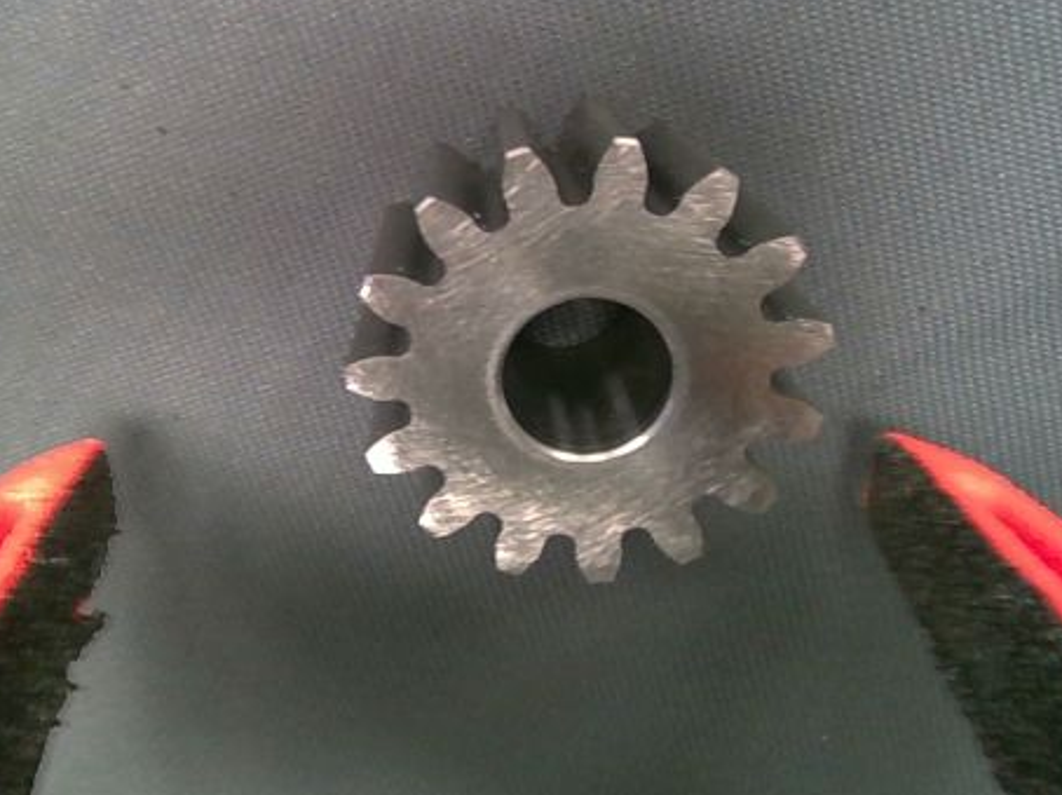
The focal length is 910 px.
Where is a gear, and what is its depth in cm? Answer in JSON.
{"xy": [584, 371], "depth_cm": 9.3}
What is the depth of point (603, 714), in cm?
11.7
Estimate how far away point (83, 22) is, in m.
0.094
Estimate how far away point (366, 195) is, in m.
0.098
